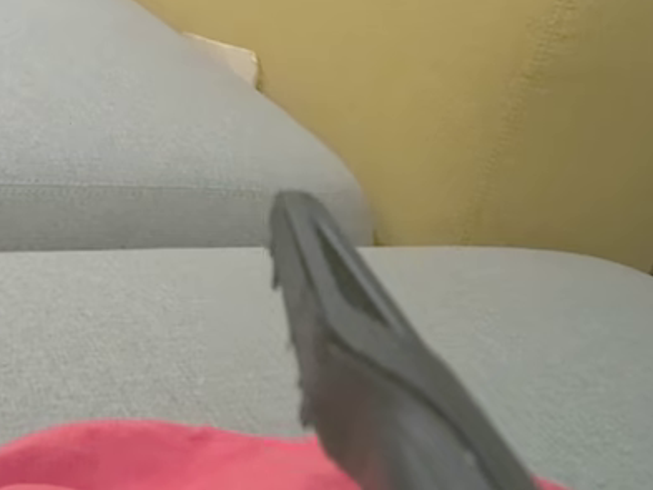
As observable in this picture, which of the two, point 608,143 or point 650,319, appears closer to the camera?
point 650,319

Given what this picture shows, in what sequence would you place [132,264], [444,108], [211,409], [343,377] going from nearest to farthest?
[343,377] < [211,409] < [132,264] < [444,108]

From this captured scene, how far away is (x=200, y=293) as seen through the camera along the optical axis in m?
0.462

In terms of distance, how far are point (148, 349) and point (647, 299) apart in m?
0.438

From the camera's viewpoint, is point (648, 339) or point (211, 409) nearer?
point (211, 409)

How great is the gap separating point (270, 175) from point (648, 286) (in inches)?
12.44

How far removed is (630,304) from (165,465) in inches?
18.47

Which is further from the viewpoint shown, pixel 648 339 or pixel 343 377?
pixel 648 339

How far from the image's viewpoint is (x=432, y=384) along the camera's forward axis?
84mm

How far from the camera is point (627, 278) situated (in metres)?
0.736

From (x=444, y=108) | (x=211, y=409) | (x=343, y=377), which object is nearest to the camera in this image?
(x=343, y=377)

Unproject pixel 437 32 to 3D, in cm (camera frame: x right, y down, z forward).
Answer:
(10.7, -21.1, 83.8)

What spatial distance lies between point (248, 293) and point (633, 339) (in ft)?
0.861

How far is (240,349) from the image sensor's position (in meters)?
0.419

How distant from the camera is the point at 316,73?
98.7 cm

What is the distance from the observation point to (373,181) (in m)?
0.908

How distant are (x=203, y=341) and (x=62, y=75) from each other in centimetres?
44.0

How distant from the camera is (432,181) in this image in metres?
0.848

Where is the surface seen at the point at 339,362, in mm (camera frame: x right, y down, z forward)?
(1, 12, 88)

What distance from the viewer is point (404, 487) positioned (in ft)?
0.261

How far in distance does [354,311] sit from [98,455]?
197 millimetres

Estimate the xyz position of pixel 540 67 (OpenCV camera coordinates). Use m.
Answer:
(0.184, -0.159, 0.777)

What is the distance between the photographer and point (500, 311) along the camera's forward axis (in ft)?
1.873
